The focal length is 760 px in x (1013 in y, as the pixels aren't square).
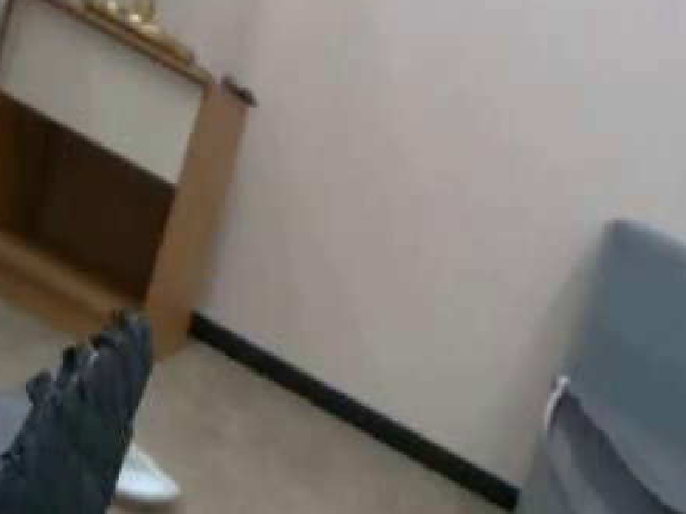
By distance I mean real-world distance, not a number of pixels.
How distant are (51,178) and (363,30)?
73.7 cm

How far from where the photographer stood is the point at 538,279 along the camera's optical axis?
171.5 cm

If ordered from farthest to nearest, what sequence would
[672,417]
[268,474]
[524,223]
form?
[524,223] > [672,417] > [268,474]

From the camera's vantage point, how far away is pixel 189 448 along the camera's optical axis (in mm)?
1240

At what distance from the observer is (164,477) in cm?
101.7

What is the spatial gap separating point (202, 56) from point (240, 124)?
0.217m

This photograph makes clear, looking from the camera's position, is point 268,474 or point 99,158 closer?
point 268,474

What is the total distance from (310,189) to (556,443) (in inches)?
29.92

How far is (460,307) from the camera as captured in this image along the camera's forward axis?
1.739 metres

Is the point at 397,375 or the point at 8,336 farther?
the point at 397,375

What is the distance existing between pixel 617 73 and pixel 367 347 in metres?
0.739

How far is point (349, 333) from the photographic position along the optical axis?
5.806 feet

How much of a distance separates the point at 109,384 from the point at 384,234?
1665 millimetres

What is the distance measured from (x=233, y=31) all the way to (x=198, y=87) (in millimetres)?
441

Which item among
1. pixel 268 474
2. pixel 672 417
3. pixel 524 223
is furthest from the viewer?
pixel 524 223

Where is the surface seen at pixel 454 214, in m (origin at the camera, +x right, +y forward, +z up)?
(0.262, 1.744, 0.072)

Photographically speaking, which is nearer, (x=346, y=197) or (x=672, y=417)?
(x=672, y=417)

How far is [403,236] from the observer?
5.771 ft

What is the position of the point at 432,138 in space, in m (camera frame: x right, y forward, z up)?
(0.211, 1.755, 0.203)

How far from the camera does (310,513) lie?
4.024 feet

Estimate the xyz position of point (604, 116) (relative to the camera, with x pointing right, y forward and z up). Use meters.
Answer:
(0.599, 1.698, 0.239)

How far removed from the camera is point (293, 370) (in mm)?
1785

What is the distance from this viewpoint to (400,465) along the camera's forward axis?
5.435 ft
